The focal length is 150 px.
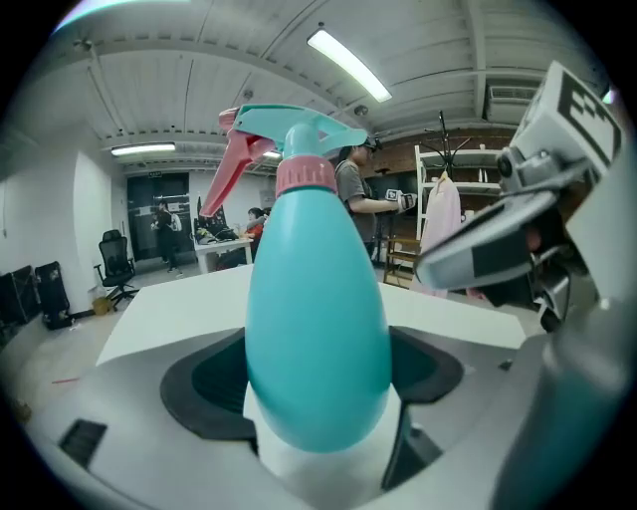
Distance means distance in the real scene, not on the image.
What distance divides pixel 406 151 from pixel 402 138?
0.31 metres

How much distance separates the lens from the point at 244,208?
4.70 meters

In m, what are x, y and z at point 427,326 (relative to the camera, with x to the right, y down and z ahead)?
(0.189, 0.122, 0.209)

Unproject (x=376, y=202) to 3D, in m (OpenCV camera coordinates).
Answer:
(0.371, -0.326, 0.873)

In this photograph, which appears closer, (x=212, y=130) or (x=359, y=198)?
(x=359, y=198)

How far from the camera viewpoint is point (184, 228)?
361.7 centimetres

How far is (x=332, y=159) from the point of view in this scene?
3561 millimetres

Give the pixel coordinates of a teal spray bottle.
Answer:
(317,329)

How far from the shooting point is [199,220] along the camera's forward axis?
1.56m

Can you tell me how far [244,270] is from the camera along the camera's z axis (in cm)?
53.7

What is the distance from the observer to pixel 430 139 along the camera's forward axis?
6.176 feet

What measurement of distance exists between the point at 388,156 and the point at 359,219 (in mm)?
2557

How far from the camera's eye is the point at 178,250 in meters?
3.58

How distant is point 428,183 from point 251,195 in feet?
16.55

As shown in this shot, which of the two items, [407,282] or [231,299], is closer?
[231,299]

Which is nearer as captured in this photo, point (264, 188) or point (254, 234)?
point (254, 234)

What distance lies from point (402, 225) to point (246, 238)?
8.499ft

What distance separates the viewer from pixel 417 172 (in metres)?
1.70
